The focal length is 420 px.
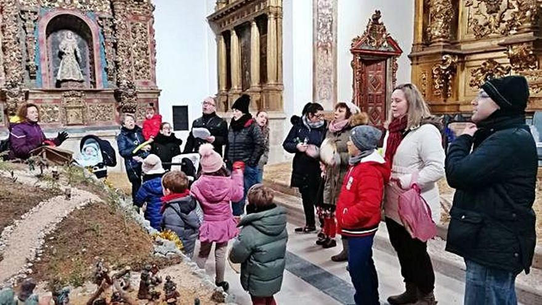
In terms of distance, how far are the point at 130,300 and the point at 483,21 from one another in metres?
8.94

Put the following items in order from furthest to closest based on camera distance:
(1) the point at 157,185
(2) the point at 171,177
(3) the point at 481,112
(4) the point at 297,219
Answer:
1. (4) the point at 297,219
2. (1) the point at 157,185
3. (2) the point at 171,177
4. (3) the point at 481,112

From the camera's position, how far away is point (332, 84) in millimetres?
9055

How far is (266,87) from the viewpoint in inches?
365

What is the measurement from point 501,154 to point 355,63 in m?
7.80

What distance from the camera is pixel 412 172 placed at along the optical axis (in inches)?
104

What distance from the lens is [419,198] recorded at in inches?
100

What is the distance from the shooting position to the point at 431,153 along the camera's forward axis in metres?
2.59

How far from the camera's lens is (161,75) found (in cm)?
1154

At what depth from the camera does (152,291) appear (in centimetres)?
227

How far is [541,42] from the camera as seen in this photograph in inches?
275

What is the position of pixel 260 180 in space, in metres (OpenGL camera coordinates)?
(-0.14, -0.35, -5.28)

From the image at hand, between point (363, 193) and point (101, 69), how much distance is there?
31.2ft

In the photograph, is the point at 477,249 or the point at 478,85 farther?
the point at 478,85

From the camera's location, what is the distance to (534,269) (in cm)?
341

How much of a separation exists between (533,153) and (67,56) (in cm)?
1040

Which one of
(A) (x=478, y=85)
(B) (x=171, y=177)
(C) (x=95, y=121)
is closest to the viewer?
(B) (x=171, y=177)

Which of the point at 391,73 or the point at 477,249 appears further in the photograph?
the point at 391,73

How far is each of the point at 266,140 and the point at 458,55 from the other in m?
5.74

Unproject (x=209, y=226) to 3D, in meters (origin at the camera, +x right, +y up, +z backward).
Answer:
(-0.48, -0.58, -3.26)

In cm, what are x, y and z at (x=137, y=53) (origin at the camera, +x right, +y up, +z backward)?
(-348, 256, -1079)

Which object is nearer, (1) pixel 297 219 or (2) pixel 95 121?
(1) pixel 297 219

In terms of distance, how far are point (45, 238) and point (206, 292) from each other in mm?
1369
